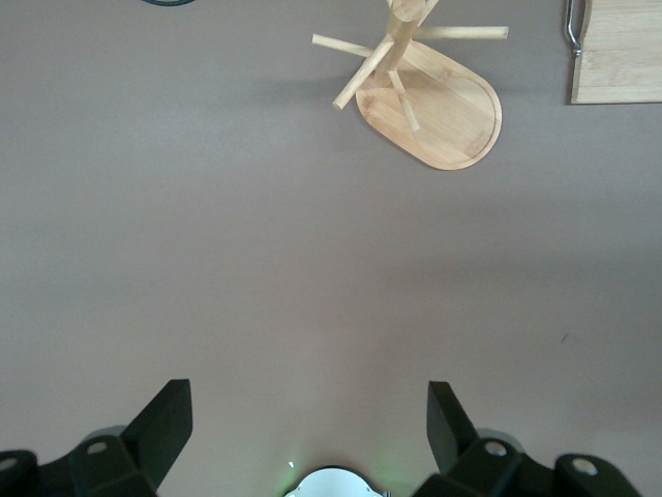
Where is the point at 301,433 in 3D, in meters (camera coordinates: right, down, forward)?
(-0.059, 0.321, 0.712)

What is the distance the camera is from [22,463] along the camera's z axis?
0.097m

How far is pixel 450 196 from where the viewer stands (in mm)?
606

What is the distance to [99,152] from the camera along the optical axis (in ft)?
2.025

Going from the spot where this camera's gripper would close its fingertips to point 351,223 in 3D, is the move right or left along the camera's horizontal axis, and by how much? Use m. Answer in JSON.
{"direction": "right", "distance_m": 0.036}

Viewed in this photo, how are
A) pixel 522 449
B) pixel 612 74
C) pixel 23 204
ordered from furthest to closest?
pixel 522 449 > pixel 23 204 > pixel 612 74

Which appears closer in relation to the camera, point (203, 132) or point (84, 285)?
point (203, 132)

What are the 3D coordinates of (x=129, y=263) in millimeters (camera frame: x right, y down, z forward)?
(-336, 17, 656)

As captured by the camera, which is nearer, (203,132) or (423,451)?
(203,132)

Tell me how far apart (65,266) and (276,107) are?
44.0 centimetres

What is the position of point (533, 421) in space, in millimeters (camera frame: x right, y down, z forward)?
(342, 290, 684)

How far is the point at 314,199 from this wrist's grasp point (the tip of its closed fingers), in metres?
0.476

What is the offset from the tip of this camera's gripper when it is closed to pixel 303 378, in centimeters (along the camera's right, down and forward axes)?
(-4.2, 15.3, 52.3)

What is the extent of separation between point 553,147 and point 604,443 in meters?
0.515

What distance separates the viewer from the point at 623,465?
694 millimetres

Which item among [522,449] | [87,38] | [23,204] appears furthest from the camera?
[522,449]

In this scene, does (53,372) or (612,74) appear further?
(53,372)

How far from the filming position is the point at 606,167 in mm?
586

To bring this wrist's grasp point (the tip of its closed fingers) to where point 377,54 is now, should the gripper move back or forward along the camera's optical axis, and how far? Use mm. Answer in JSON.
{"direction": "forward", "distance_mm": 177}

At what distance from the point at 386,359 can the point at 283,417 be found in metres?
0.212

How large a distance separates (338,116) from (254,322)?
35.4 cm

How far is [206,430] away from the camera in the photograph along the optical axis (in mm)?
721

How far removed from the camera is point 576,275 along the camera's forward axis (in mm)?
624

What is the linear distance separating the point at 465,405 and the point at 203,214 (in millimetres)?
541

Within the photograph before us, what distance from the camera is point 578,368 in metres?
0.658

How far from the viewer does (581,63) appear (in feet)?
1.776

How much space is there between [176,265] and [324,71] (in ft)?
1.245
